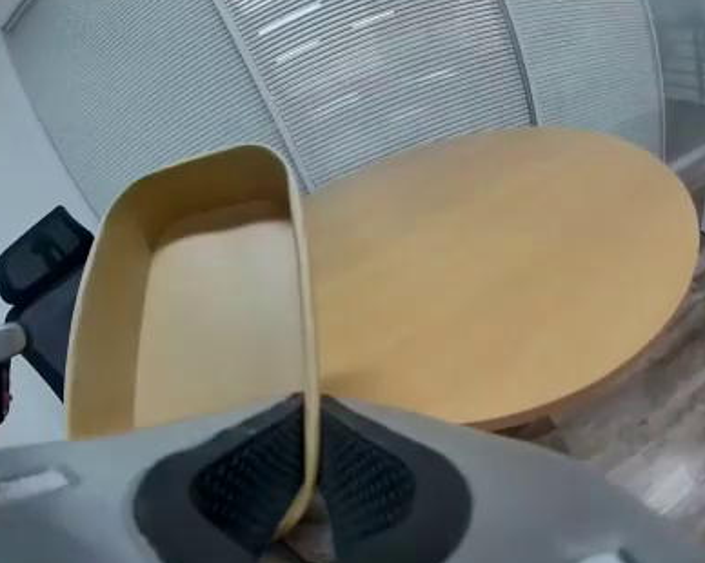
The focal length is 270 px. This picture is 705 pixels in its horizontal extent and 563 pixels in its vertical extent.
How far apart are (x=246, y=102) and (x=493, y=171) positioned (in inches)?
40.56

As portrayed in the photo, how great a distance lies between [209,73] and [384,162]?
863 millimetres

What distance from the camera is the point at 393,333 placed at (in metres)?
0.341

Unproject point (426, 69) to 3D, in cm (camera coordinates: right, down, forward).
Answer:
(36.5, -93.3, 104.1)

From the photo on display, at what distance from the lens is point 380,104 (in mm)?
1103

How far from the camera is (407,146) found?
4.006ft

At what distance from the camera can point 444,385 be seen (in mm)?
259

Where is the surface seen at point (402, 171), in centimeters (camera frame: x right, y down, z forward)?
(16.8, -35.1, 85.3)

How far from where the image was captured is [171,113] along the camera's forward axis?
0.953 meters

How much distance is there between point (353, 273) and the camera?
48.4cm

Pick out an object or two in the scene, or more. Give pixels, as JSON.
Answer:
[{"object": "thin wall", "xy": [306, 345]}, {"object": "container", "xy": [193, 300]}]

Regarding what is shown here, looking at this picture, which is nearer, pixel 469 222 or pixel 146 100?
pixel 469 222

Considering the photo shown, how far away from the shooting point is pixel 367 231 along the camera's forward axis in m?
0.594

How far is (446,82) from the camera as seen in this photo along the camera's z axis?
3.546 feet

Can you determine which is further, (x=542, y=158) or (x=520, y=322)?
(x=542, y=158)

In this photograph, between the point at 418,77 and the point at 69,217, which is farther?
the point at 418,77

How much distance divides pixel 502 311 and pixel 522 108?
4.728 feet

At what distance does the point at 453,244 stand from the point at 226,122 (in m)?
1.139
